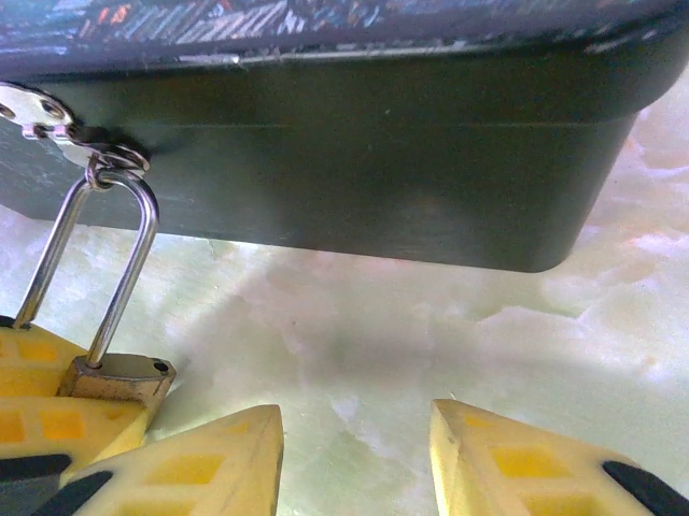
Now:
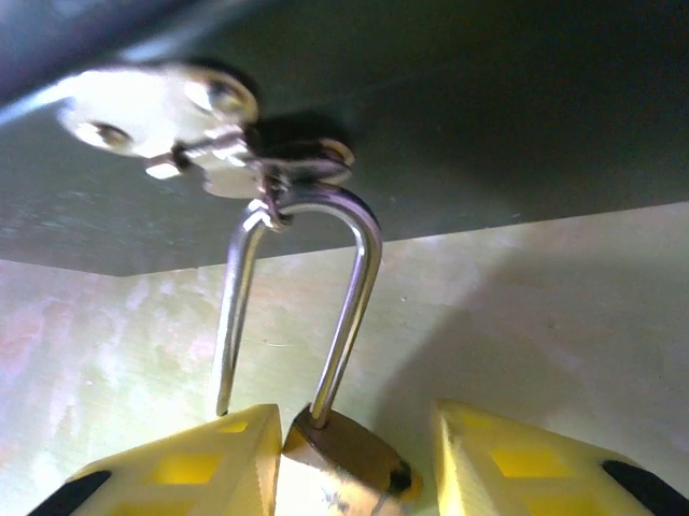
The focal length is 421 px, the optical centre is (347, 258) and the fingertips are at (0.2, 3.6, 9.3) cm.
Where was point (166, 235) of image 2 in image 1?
[57, 187]
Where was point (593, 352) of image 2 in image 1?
[311, 344]
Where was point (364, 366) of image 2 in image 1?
[177, 328]
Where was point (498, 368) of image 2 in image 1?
[255, 344]
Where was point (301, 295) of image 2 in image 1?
[154, 270]
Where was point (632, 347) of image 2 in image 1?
[333, 345]
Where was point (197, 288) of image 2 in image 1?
[85, 249]
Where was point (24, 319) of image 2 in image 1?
out of view
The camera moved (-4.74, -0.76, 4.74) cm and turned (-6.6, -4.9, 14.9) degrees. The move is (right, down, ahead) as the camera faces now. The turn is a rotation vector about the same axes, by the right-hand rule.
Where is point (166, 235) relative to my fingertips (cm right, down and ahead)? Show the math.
Match in image 1: (57, 187)
Lens distortion: too large to triangulate
Estimated depth ≈ 10.3 cm
Right of the camera = (x - centre x) · depth / focal length = (166 - 347) · 10.3 / 421 = -4.4 cm
Down from the camera = (y - centre y) · depth / focal length = (235 - 258) · 10.3 / 421 = -0.6 cm
Offset = (right, down, depth) - fingertips = (-4.4, -0.6, 10.3) - (0.2, 3.6, 9.3) = (-4.6, -4.2, 1.0) cm
Between the fingers? no
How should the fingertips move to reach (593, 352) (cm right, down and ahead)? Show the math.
Match in image 1: (311, 344)
Lens distortion: small
With the camera's turn undone = (311, 344) rotated by (6.6, 4.9, -14.9) degrees = (364, 296)
Parallax in x = 364 - 593 = -229 px
Pixels from centre = 364 - 347 = 17 px
Depth = (focal length · move right - pixels from centre · move ahead) / parallax = (421 · (-4.74) - 17 · 4.74) / (-229) = (-1995.54 - 80.58) / (-229) = -2076.12 / (-229) = 9.1 cm
Right of the camera = (x - centre x) · depth / focal length = (593 - 347) · 9.1 / 421 = 5.3 cm
Down from the camera = (y - centre y) · depth / focal length = (352 - 258) · 9.1 / 421 = 2.0 cm
Offset = (right, down, depth) - fingertips = (5.3, 2.0, 9.1) - (0.2, 3.6, 9.3) = (5.1, -1.6, -0.2) cm
Between the fingers? no
